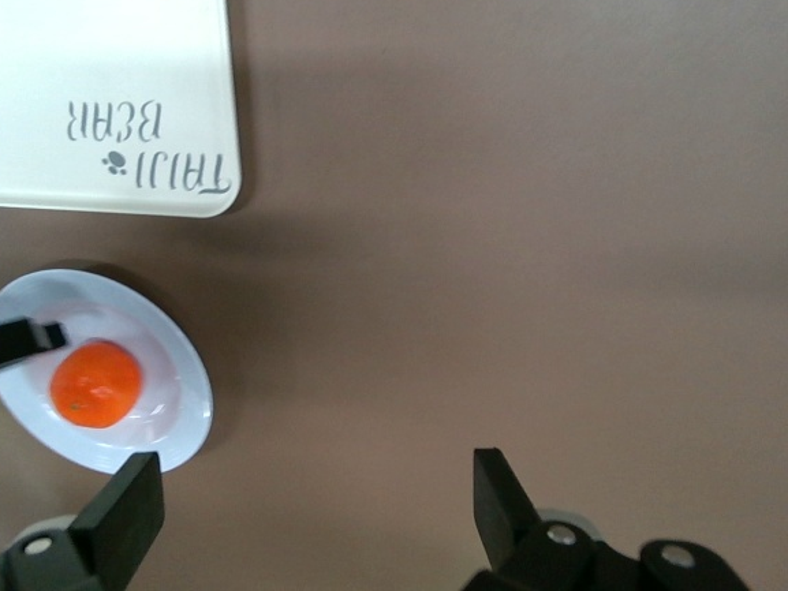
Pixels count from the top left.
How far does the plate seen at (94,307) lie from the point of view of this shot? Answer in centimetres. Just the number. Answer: 45.8
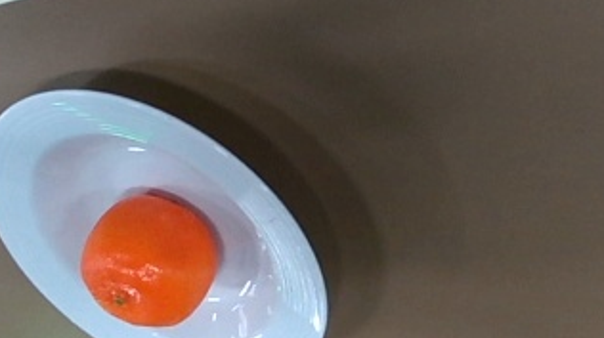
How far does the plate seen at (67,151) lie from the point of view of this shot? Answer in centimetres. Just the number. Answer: 41.1
